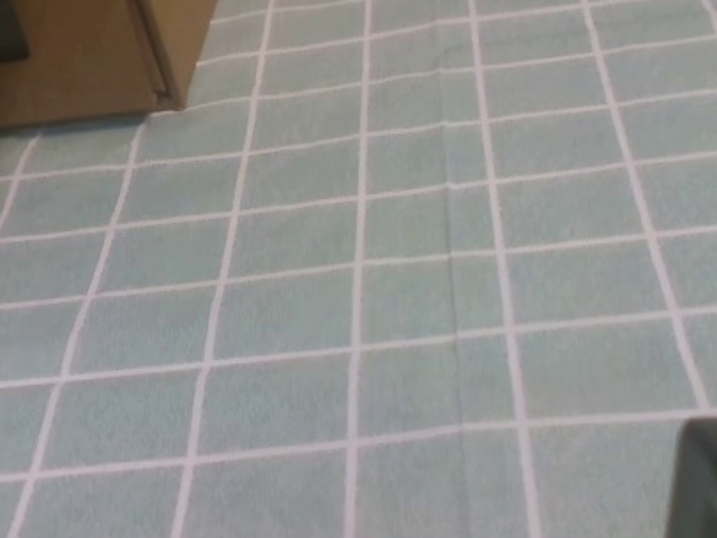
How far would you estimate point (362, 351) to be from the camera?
32.7 cm

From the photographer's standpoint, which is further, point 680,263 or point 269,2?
point 269,2

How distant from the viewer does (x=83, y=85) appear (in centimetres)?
44.8

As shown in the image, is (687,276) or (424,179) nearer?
(687,276)

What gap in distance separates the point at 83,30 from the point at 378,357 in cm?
20.1

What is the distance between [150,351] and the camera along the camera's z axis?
1.128 ft

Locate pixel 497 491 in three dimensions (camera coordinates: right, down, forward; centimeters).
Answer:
(3.6, 5.8, 27.9)

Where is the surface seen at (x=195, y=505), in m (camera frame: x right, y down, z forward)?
(-0.045, 0.065, 0.292)

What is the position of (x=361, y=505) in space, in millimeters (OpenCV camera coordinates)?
(1, 63, 283)

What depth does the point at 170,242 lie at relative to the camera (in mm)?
389

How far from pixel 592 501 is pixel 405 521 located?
4.8 centimetres

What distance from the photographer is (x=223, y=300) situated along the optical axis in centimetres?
35.8

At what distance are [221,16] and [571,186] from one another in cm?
22.6

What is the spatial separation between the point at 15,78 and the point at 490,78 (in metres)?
0.20

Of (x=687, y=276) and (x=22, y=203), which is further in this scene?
(x=22, y=203)

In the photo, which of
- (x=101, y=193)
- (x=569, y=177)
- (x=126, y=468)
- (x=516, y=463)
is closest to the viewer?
(x=516, y=463)

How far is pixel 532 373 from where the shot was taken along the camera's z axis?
1.013 ft

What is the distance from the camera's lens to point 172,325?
1.156ft

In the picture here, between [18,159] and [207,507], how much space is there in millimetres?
221

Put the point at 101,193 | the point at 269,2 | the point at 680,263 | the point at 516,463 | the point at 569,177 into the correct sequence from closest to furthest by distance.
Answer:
the point at 516,463, the point at 680,263, the point at 569,177, the point at 101,193, the point at 269,2

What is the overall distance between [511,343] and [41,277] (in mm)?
175

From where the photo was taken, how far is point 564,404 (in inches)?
11.74

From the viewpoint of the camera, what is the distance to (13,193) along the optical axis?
17.03 inches
